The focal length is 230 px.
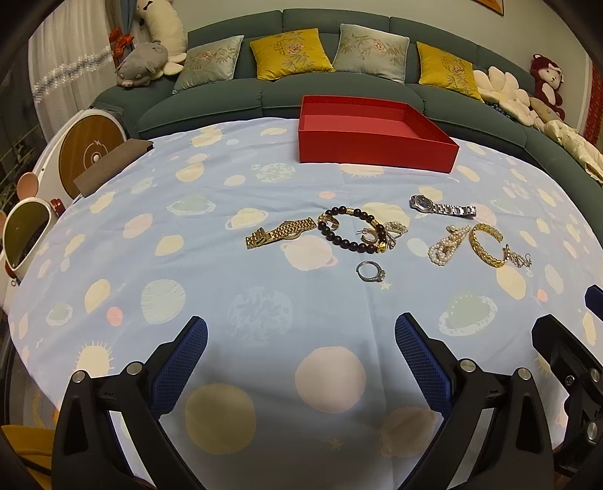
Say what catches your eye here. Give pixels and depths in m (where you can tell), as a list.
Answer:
- beads (350, 228): 0.225 m
- ring (371, 271)

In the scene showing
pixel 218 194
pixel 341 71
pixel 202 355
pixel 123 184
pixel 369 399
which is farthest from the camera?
pixel 341 71

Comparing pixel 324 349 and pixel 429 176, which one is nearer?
pixel 324 349

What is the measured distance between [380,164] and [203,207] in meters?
0.24

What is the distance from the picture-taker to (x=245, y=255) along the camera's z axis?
20.7 cm

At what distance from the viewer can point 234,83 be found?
900mm

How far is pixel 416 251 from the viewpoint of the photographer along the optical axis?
0.20 meters

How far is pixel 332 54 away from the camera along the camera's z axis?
0.98 meters

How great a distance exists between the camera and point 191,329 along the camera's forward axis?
96mm

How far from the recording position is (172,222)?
242 millimetres

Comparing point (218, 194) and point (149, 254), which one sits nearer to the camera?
point (149, 254)

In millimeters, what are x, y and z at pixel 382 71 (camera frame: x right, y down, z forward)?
(433, -992, 932)

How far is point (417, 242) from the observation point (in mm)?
210

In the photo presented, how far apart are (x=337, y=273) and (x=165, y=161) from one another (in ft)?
1.23

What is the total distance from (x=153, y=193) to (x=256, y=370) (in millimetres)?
294

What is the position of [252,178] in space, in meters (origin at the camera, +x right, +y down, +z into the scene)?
(-0.066, -0.098, 0.291)

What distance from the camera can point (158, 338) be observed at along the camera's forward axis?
153 mm

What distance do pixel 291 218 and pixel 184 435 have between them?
0.21 metres
